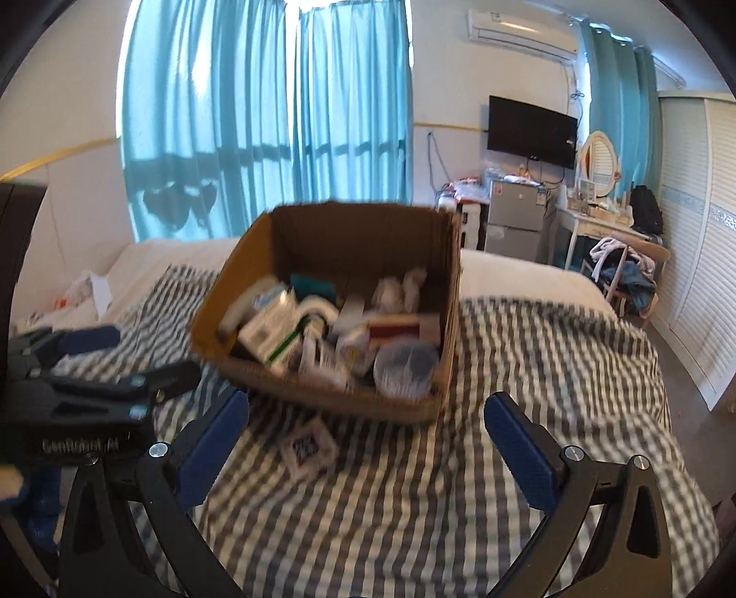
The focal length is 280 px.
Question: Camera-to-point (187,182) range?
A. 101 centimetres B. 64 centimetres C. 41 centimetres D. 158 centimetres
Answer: A.

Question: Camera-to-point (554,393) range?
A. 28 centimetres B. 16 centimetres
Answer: A.

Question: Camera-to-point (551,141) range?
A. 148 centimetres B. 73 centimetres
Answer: A.

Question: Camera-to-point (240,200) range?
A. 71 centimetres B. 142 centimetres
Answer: B.

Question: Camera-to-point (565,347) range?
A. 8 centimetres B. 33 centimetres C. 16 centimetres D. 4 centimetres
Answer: B.

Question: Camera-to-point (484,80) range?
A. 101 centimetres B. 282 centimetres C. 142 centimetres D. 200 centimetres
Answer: C.

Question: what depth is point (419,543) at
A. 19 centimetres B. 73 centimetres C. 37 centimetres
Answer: A.

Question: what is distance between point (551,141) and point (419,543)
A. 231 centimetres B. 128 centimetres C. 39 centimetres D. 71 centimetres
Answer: A.

